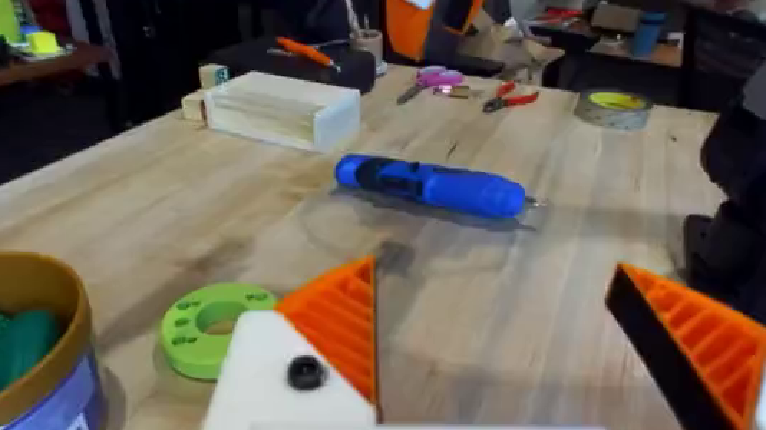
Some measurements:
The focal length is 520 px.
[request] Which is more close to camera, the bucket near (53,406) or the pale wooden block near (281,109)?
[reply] bucket
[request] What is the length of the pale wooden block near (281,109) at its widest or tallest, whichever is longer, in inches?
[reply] 8.4
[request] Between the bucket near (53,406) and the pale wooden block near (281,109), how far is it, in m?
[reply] 0.504
